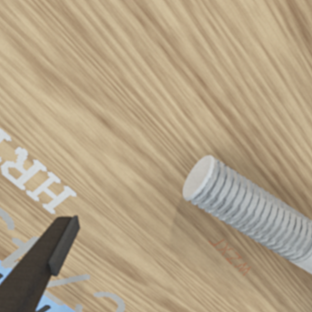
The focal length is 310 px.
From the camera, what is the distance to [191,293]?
0.164m

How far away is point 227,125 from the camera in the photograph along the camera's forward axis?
0.400ft

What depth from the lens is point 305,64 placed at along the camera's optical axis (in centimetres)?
11.0

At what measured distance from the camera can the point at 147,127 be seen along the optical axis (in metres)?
0.125

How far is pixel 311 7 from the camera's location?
0.334 feet

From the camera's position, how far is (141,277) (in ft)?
0.527

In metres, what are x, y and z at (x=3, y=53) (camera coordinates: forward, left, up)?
(0.116, 0.054, 0.037)

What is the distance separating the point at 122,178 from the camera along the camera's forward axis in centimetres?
13.6

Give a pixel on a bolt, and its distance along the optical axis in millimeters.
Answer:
(295, 239), 115 millimeters

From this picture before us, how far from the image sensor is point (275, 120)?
12.0cm

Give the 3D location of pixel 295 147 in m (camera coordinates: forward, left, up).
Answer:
(0.124, -0.058, 0.003)
